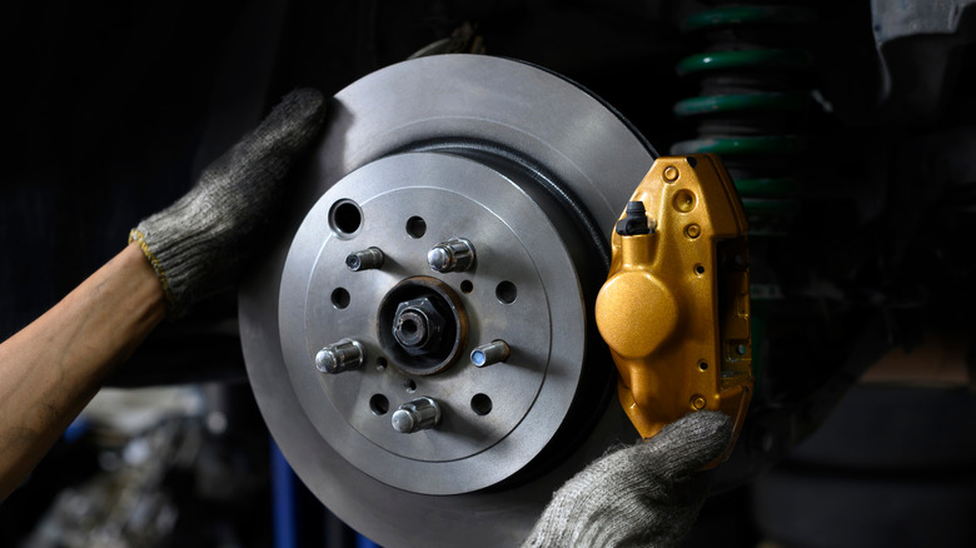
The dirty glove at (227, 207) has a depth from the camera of 981 millimeters.
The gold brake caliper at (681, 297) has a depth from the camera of 816 millimeters.
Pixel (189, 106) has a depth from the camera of 1172 millimeters.
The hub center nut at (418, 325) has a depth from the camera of 868 millimeters.
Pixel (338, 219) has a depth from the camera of 966 millimeters.
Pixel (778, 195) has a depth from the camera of 988 millimeters.
